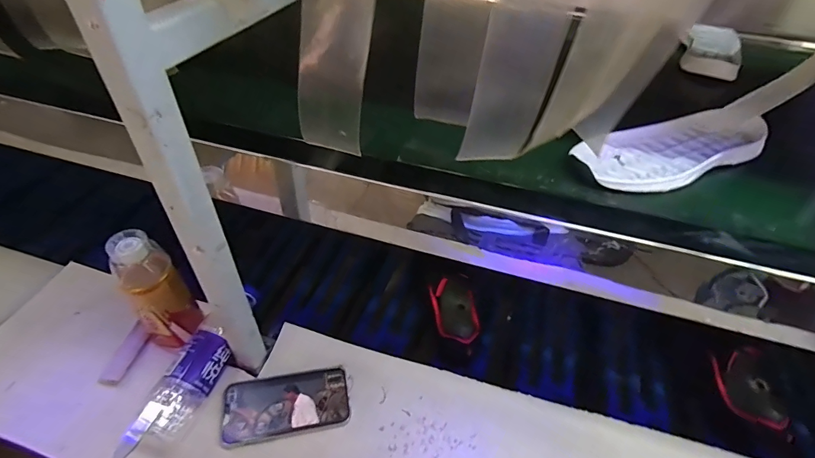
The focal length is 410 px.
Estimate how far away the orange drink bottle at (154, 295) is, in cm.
55.7
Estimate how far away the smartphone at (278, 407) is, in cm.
55.4
